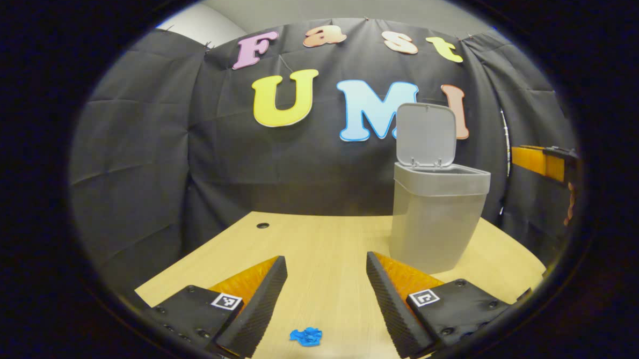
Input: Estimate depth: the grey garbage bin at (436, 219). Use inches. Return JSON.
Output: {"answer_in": 12.4}
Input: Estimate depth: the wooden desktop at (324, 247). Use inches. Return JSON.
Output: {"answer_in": 22.9}
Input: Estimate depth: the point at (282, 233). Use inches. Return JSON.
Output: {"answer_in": 27.0}
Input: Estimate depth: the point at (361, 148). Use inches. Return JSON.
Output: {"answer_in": 30.8}
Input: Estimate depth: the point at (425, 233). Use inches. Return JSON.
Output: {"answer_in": 13.0}
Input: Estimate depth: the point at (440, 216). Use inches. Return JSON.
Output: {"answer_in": 12.3}
